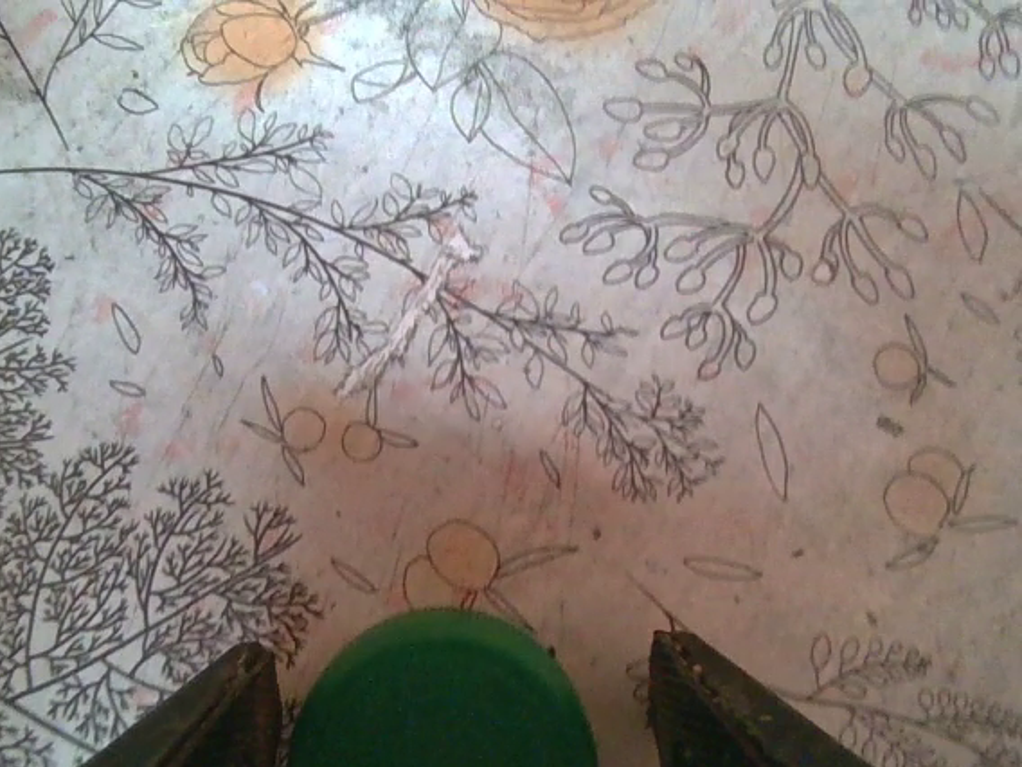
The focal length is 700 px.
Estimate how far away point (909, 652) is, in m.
0.097
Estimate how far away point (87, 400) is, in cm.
10.7
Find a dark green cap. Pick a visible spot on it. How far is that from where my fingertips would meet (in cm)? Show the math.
Where the fingertips would meet: pixel (463, 673), depth ≈ 9.6 cm
Dark green cap: pixel (443, 739), depth ≈ 8.7 cm
Ahead = object depth - fingertip depth = 8.7 - 9.6 = -0.9 cm
Right of the fingertips ≈ -0.3 cm
Down from the fingertips ≈ 0.5 cm
Total distance = √(ahead² + right² + down²) = √((-0.9)² + (-0.3)² + 0.5²) = 1.1 cm
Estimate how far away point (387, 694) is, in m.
0.088
